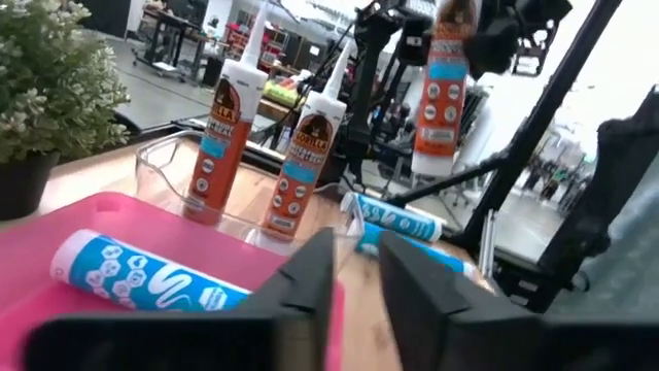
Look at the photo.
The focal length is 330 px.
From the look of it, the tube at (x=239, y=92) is 36.2 centimeters from the camera.
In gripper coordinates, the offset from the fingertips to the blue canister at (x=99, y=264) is 20.5 centimeters to the left, 9.8 centimeters down and 14.0 centimeters forward.
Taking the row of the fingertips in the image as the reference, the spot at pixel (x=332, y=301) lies below it.
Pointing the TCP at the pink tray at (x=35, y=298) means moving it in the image down.
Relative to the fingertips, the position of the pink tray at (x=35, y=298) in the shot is lower.
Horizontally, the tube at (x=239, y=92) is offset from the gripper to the left.
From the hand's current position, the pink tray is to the left.
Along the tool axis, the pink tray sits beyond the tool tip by 12.4 centimeters.
